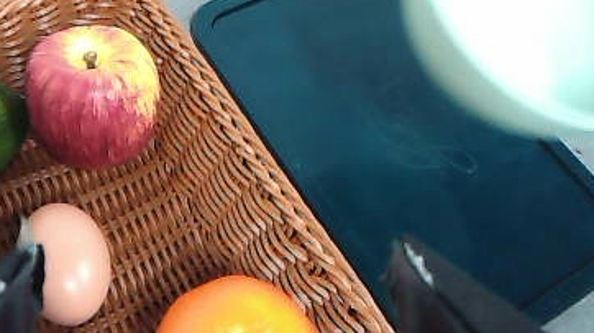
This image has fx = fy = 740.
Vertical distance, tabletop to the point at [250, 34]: 0 mm.
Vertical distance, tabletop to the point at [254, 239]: 37 mm.
